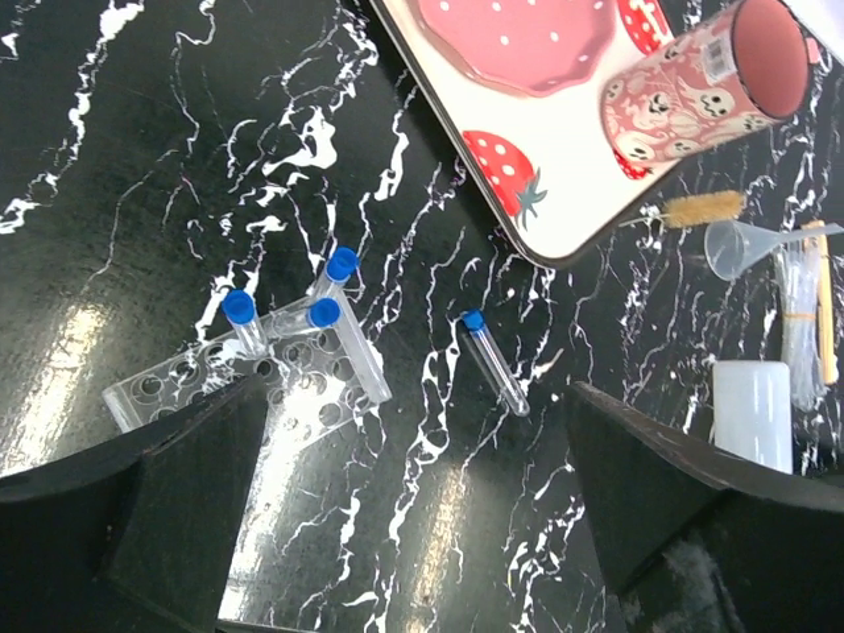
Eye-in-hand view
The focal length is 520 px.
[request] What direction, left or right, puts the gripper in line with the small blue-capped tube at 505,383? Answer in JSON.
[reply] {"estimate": "right"}
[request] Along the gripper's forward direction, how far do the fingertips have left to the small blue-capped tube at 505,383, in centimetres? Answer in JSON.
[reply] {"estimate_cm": 13.2}
